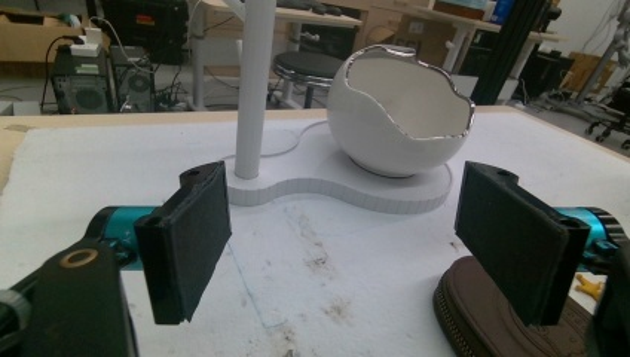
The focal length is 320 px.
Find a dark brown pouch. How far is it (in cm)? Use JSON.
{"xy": [485, 329], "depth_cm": 16.9}
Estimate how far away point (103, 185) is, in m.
0.250
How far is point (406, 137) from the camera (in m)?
0.258
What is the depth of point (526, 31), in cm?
126.9
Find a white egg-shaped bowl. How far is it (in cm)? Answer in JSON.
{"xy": [406, 136], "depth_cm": 25.8}
